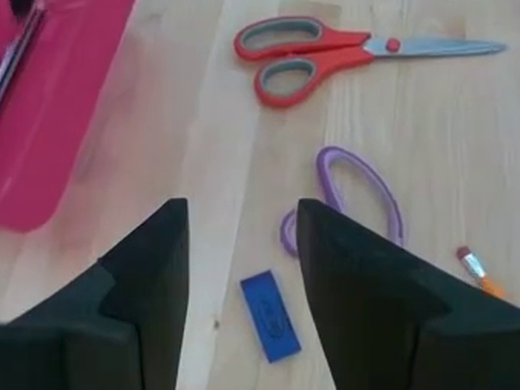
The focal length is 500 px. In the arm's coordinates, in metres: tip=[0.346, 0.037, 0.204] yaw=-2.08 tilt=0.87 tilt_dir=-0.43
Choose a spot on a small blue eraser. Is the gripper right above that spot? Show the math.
Small blue eraser: pixel (266, 306)
Where the gripper would land: (251, 343)
Offset right in the image ≈ 0.010 m
Offset up in the image ≈ 0.019 m
Image right, in the arm's axes = (cos(yaw), sin(yaw)) = (cos(-2.08), sin(-2.08)) = (-0.487, -0.873)
Image up, in the arm's axes = (-sin(yaw), cos(yaw)) = (0.873, -0.487)
Move = offset right × image right + offset up × image up = 0.010 × (-0.487, -0.873) + 0.019 × (0.873, -0.487) = (0.012, -0.018) m
New position = tip + move = (0.346, 0.037) + (0.012, -0.018) = (0.358, 0.019) m
Length of the move = √(0.012² + (-0.018)²) = 0.022 m
Lined up (within 0.02 m)? 0.022 ≥ 0.02, so no
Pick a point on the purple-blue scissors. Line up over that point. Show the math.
Purple-blue scissors: pixel (335, 154)
Where the gripper would land: (251, 343)
Offset right in the image ≈ 0.062 m
Offset up in the image ≈ 0.115 m
Image right, in the arm's axes = (cos(yaw), sin(yaw)) = (cos(-2.08), sin(-2.08)) = (-0.487, -0.873)
Image up, in the arm's axes = (-sin(yaw), cos(yaw)) = (0.873, -0.487)
Move = offset right × image right + offset up × image up = 0.062 × (-0.487, -0.873) + 0.115 × (0.873, -0.487) = (0.070, -0.110) m
New position = tip + move = (0.346, 0.037) + (0.070, -0.110) = (0.416, -0.073) m
Length of the move = √(0.070² + (-0.110)²) = 0.130 m
Lined up before moving (within 0.02 m)? 0.130 ≥ 0.02, so no
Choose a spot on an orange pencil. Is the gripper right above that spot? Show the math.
Orange pencil: pixel (470, 261)
Where the gripper would land: (251, 343)
Offset right in the image ≈ 0.132 m
Offset up in the image ≈ 0.042 m
Image right, in the arm's axes = (cos(yaw), sin(yaw)) = (cos(-2.08), sin(-2.08)) = (-0.487, -0.873)
Image up, in the arm's axes = (-sin(yaw), cos(yaw)) = (0.873, -0.487)
Move = offset right × image right + offset up × image up = 0.132 × (-0.487, -0.873) + 0.042 × (0.873, -0.487) = (-0.028, -0.136) m
New position = tip + move = (0.346, 0.037) + (-0.028, -0.136) = (0.318, -0.099) m
Length of the move = √((-0.028)² + (-0.136)²) = 0.139 m
Lined up (within 0.02 m)? 0.139 ≥ 0.02, so no
